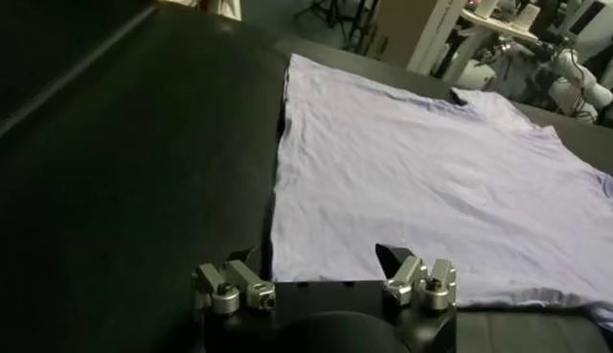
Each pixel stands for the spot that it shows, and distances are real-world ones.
* **point (314, 155)–point (534, 51) distance:** 172.0 cm.
* **camera depth of point (534, 51):** 153.0 cm.
* **Euclidean point (334, 226)–point (59, 243):** 21.2 cm.
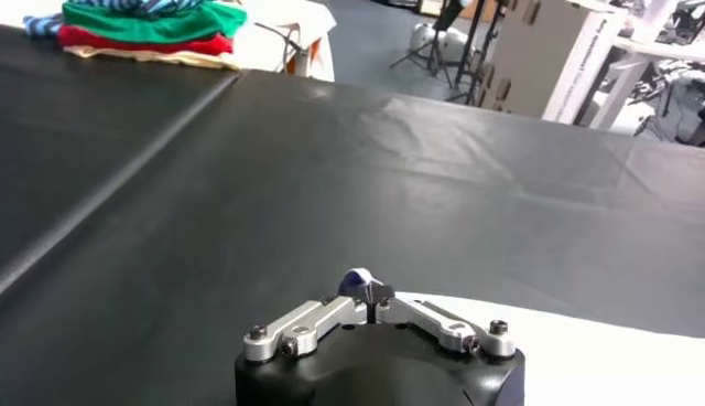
* **point (182, 298)–point (198, 170) distance:** 14.0 cm.
* **camera depth of point (74, 238):** 24.2 cm.
* **Euclidean point (324, 39)–point (182, 180):** 87.5 cm.
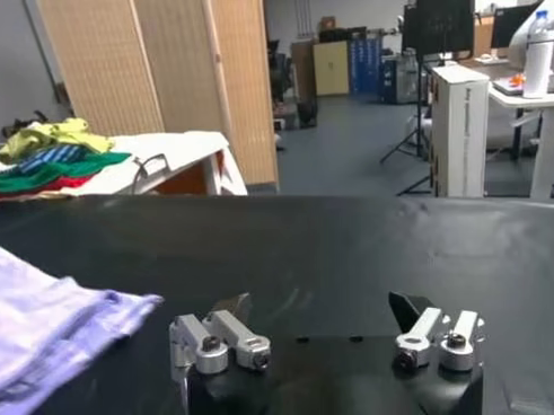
* **point (207, 282)–point (79, 305) distance:** 12.7 cm.
* **camera depth of point (511, 344):** 27.7 cm.
* **Euclidean point (475, 122)–point (511, 344):** 99.2 cm.
